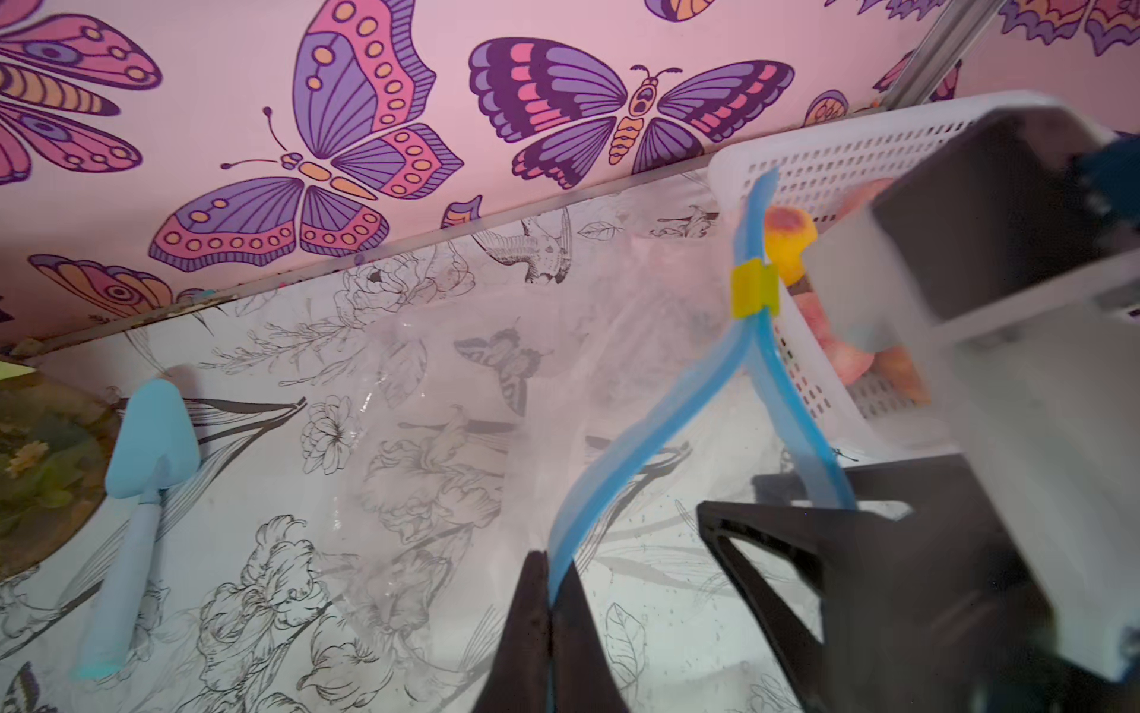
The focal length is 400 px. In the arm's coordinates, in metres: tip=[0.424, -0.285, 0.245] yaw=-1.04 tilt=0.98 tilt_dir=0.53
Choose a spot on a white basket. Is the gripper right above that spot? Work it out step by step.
White basket: at (829, 157)
Where the gripper would land: (549, 584)
Offset right in the image ≈ 0.245 m
Offset up in the image ≈ 0.307 m
Image right, in the arm's axes = (cos(yaw), sin(yaw)) = (cos(-1.04), sin(-1.04)) = (0.506, -0.862)
Image up, in the arm's axes = (-sin(yaw), cos(yaw)) = (0.862, 0.506)
Move = offset right · image right + offset up · image up = 0.245 · (0.506, -0.862) + 0.307 · (0.862, 0.506) = (0.389, -0.056) m
New position = tip + move = (0.424, -0.285) + (0.389, -0.056) = (0.813, -0.341) m
Length of the move = √(0.389² + (-0.056)²) = 0.393 m
Lined up (within 0.02 m)? 0.393 ≥ 0.02, so no
